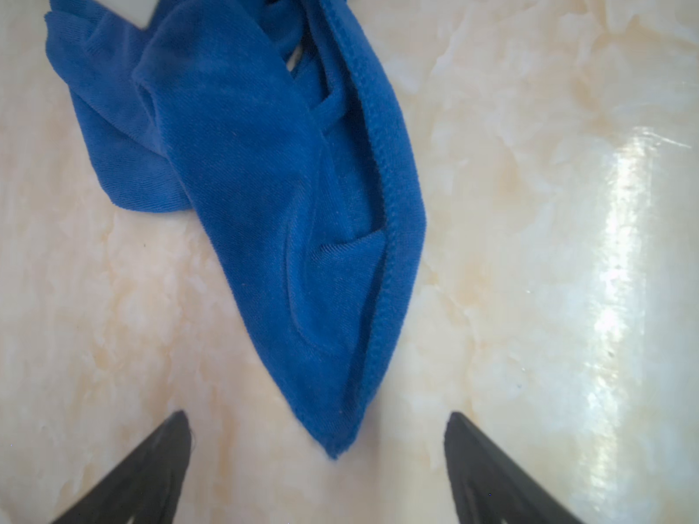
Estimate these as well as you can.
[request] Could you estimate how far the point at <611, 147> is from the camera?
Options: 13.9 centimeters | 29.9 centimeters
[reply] 13.9 centimeters
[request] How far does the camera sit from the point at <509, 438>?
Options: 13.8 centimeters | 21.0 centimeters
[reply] 13.8 centimeters
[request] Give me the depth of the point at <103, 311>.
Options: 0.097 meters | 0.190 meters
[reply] 0.190 meters
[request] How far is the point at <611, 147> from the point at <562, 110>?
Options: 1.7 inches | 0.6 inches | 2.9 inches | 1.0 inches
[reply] 1.0 inches
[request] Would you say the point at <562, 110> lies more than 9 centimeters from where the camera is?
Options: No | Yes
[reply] Yes
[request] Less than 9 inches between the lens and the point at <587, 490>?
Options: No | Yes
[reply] Yes
